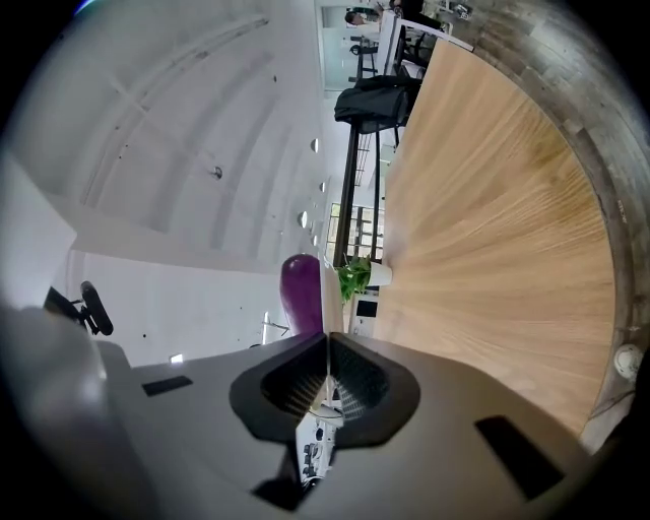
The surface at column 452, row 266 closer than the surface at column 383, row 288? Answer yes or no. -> yes
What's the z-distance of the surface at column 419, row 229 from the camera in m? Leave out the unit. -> 0.410
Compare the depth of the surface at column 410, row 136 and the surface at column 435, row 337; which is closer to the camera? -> surface at column 435, row 337
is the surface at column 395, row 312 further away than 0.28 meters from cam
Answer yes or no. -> yes
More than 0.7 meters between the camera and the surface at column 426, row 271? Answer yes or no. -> no
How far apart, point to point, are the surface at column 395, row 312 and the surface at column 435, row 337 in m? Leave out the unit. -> 0.242
